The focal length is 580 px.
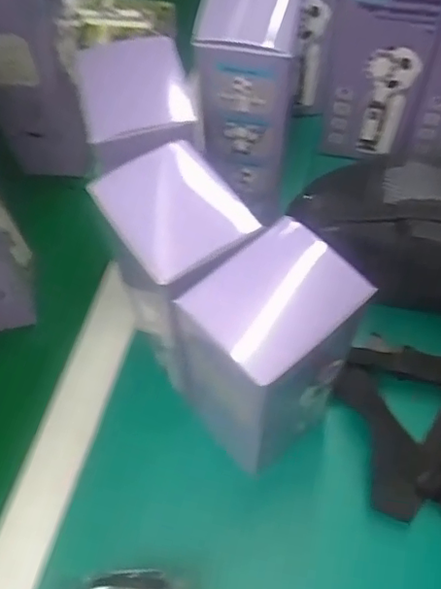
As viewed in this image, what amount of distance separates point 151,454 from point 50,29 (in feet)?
1.173

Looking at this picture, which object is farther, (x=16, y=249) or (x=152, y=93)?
(x=16, y=249)

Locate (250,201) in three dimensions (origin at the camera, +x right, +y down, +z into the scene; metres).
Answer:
(0.026, -0.079, 0.505)

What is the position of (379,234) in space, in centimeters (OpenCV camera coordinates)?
(12.2, -4.6, 44.6)

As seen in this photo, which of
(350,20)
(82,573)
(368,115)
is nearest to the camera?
(82,573)

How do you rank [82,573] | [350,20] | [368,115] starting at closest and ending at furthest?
[82,573] → [350,20] → [368,115]

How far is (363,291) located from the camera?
291mm

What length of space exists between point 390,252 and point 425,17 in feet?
0.594

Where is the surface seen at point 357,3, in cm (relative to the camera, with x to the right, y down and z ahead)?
(10.5, -22.1, 45.2)

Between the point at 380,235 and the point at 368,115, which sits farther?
the point at 368,115

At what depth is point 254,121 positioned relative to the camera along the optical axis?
433mm

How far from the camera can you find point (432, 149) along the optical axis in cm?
55.6

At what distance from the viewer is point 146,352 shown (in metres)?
0.473

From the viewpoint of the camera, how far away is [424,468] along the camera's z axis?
42.6cm

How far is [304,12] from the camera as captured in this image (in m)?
0.521

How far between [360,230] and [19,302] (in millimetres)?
282

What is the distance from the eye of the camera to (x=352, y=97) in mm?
527

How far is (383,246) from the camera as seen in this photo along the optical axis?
44.0 cm

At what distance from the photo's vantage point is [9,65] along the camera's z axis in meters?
0.488

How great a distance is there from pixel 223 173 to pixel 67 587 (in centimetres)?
33.8

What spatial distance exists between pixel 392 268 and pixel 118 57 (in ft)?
0.817

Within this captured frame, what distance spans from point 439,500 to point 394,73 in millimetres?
345
